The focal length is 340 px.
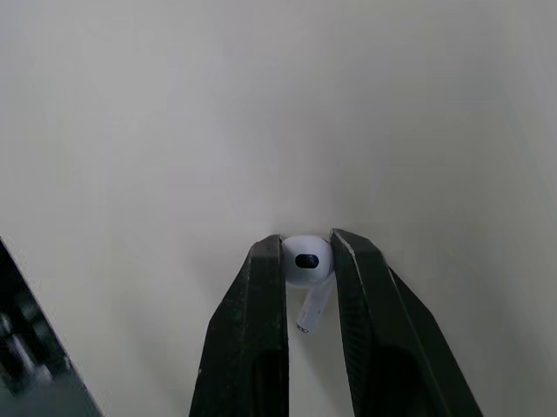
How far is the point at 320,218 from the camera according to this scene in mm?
103

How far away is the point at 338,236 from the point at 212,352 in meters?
0.044

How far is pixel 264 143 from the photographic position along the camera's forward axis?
0.101 meters

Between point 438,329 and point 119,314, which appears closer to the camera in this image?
point 438,329

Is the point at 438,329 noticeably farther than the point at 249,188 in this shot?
No

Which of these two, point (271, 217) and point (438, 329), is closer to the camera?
point (438, 329)

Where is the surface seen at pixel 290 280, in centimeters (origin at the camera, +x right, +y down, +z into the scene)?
(0.3, 1.9, 9.4)

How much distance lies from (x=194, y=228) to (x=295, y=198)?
3.4cm

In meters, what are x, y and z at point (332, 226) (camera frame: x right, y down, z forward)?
(0.016, 0.005, 0.103)

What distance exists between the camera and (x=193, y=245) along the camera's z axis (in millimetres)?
110

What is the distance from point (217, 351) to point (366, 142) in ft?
0.220

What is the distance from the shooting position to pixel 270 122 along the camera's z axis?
99 mm

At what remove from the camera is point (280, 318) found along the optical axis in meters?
0.064

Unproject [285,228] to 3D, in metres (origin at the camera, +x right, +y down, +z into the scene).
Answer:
(0.001, 0.006, 0.105)

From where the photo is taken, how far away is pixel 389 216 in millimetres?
100

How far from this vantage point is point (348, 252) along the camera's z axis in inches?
3.18

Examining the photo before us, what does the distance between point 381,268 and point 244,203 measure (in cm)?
4.8

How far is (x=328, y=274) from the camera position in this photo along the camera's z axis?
0.094 m

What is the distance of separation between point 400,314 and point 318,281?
0.032 meters

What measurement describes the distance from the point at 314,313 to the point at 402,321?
44 millimetres

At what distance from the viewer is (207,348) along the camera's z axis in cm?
6.2
